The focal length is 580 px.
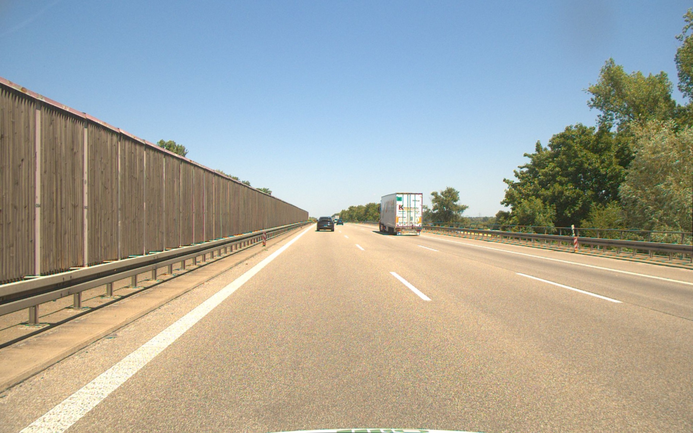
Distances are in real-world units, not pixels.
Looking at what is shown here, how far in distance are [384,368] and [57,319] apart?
191 inches

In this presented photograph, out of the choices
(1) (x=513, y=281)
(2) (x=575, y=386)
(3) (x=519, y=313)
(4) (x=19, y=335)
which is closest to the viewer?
(2) (x=575, y=386)

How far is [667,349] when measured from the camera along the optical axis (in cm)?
706

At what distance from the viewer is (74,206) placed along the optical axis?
1137cm

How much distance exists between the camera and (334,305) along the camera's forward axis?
10.4 metres

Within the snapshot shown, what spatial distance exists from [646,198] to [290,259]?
1997 cm

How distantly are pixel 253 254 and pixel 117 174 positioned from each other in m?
9.48

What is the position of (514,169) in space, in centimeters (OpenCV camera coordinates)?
(1561, -398, 5622)

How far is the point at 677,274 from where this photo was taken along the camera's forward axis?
17.4 meters

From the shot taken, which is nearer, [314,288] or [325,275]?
[314,288]

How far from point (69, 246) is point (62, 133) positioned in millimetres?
2031

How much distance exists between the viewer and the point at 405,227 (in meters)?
55.4

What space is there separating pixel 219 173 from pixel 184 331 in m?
19.9

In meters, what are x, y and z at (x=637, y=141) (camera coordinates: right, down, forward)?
(14.79, -3.50, 30.17)

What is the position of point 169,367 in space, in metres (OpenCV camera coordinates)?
(-1.84, 1.49, 5.90)

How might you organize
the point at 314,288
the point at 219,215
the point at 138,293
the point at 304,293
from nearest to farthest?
the point at 138,293
the point at 304,293
the point at 314,288
the point at 219,215

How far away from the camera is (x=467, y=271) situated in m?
17.2

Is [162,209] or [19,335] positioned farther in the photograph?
[162,209]

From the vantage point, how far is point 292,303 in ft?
34.2

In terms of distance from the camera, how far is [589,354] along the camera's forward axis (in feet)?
22.0

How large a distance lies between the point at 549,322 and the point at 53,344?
6.76 metres

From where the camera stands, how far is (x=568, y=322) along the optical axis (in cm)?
888

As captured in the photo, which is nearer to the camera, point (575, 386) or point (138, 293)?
point (575, 386)
